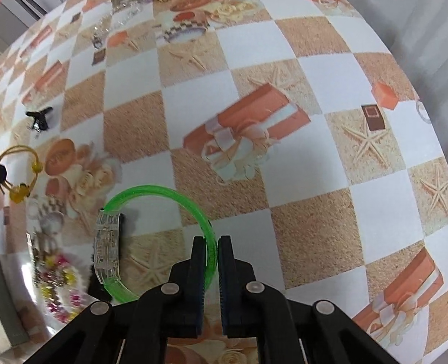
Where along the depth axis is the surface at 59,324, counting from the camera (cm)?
about 16.4 cm
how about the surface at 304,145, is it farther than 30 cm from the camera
nope
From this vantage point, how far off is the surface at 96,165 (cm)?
about 19.3 cm
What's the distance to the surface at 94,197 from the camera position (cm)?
about 18.6 cm
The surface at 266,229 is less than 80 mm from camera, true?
nope
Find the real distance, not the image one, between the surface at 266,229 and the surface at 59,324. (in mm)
about 241 mm
